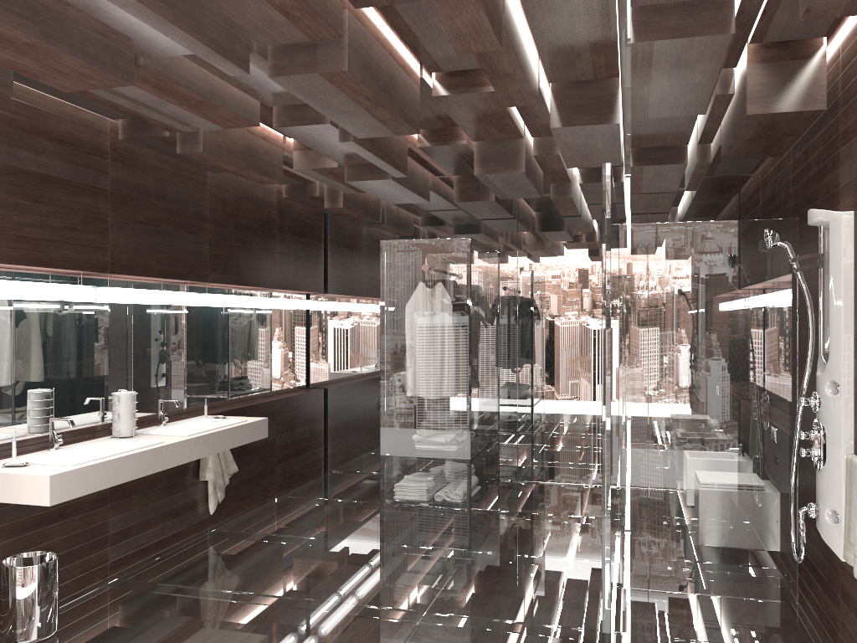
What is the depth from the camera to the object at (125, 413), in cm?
418.4
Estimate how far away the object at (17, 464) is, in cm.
333.2
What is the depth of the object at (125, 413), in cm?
417.7
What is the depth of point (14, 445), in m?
3.493
